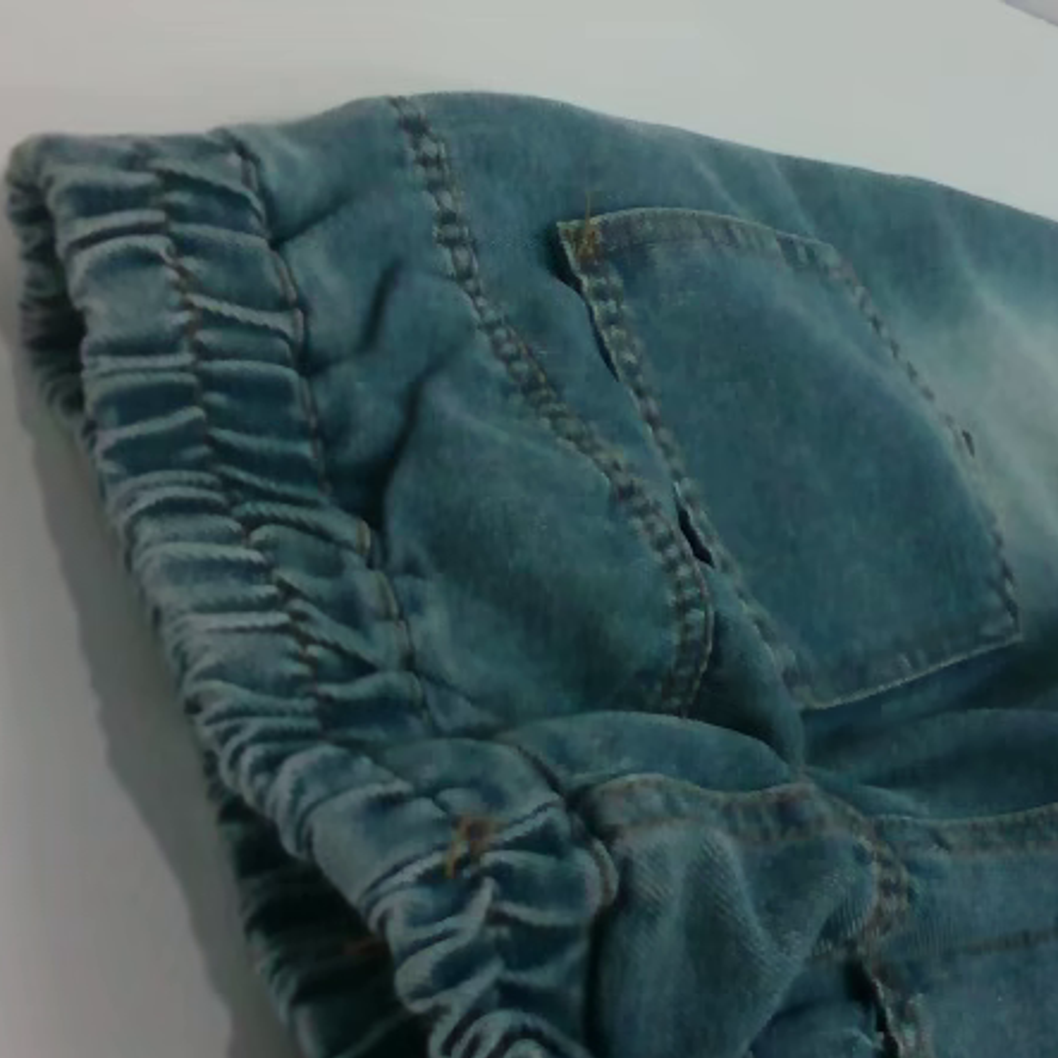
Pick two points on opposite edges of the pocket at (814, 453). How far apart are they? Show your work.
Real span: about 12.0 cm
Edges: (707, 214), (914, 676)
Span in pixels = sqrt((914 - 707)^2 + (676 - 214)^2) = 506 px
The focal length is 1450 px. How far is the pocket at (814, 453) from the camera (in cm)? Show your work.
Depth = focal length * real span / span in pixels = 1450 * 12.0 / 506 = 34.4 cm
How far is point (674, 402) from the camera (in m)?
0.324
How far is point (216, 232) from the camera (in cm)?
24.4
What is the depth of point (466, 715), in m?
0.240
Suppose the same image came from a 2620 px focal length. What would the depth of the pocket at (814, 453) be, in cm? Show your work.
Depth = focal length * real span / span in pixels = 2620 * 12.0 / 506 = 62.1 cm
